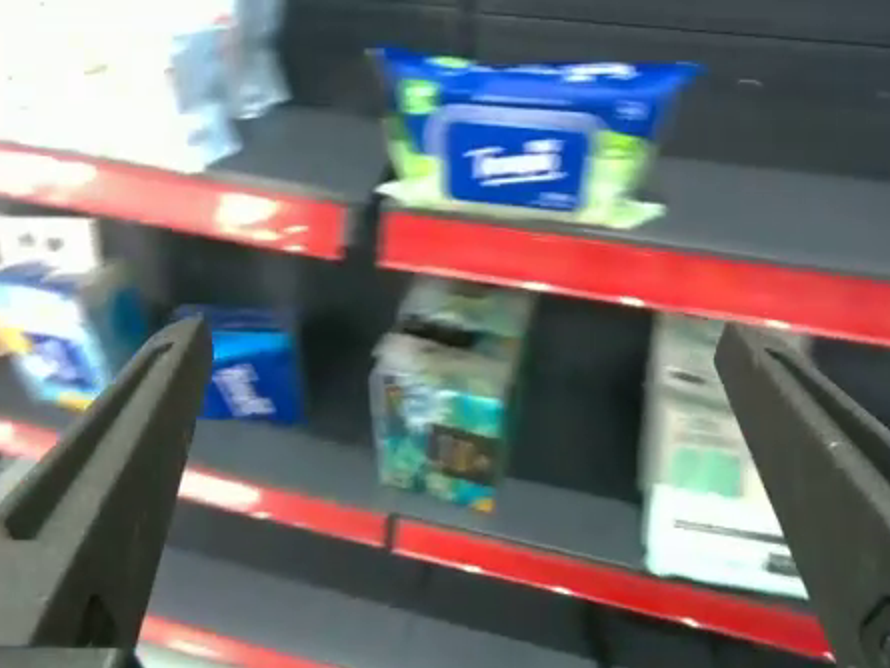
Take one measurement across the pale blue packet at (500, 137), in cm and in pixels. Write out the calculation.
Physical size: about 18.0 cm
Endpoints: (387, 132), (654, 145)
Apparent size = sqrt((654 - 387)^2 + (145 - 132)^2) = 267 px
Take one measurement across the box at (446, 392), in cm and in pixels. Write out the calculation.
Physical size: about 14.8 cm
Endpoints: (370, 379), (512, 403)
Apparent size = sqrt((512 - 370)^2 + (403 - 379)^2) = 144 px
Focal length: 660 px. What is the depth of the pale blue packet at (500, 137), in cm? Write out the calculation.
Depth = focal length * physical size / apparent size = 660 * 18.0 / 267 = 44.5 cm
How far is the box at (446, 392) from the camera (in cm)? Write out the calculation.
Depth = focal length * physical size / apparent size = 660 * 14.8 / 144 = 67.8 cm
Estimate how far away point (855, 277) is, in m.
0.419
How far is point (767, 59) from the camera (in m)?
0.633
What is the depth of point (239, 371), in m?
0.845
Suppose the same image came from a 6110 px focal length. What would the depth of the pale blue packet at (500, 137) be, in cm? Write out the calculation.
Depth = focal length * physical size / apparent size = 6110 * 18.0 / 267 = 411.9 cm
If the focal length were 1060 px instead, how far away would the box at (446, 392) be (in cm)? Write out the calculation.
Depth = focal length * physical size / apparent size = 1060 * 14.8 / 144 = 108.9 cm
